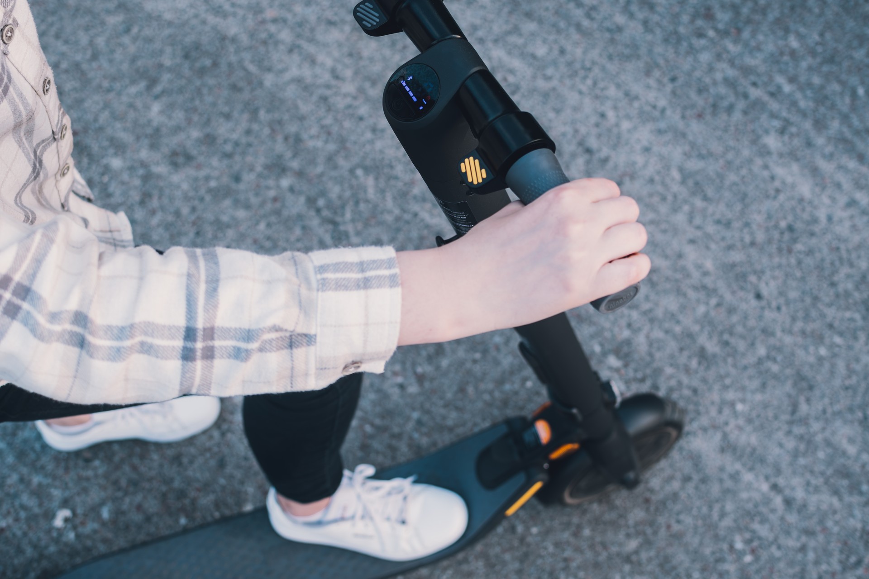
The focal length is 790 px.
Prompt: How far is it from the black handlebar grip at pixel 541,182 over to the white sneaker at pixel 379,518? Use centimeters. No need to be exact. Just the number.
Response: 57

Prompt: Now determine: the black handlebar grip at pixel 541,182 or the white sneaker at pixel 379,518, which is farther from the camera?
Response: white sneaker

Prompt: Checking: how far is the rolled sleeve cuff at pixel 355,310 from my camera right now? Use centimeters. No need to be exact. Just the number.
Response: 61

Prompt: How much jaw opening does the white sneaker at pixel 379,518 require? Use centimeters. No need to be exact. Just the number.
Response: 11

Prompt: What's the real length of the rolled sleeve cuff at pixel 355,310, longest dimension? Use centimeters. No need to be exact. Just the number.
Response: 10

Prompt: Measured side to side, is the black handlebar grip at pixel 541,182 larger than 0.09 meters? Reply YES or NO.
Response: NO.

